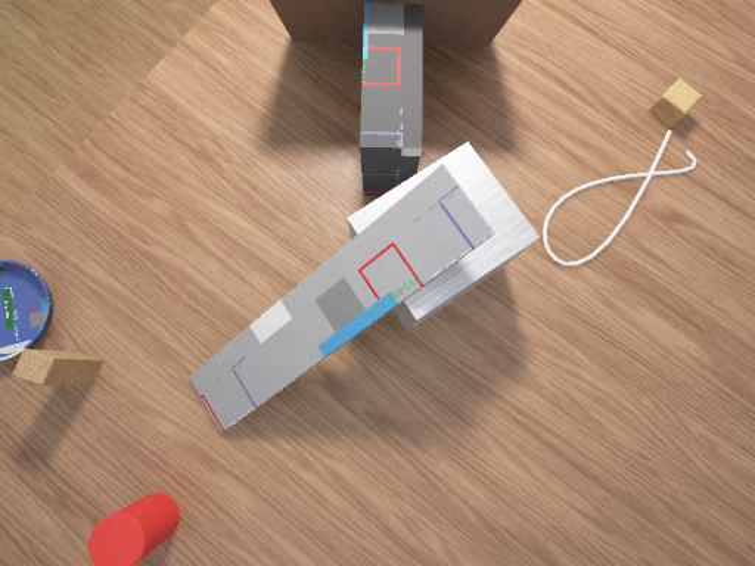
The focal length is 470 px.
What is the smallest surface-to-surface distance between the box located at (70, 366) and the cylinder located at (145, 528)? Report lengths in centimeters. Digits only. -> 9.4
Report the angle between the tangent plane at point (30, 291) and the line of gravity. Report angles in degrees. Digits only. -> 90
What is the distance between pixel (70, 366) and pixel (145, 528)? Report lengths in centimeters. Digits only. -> 12.3
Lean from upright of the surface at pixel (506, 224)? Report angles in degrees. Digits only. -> 90
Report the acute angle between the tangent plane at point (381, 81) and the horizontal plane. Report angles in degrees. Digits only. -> 0
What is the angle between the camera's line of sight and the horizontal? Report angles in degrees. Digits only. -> 79
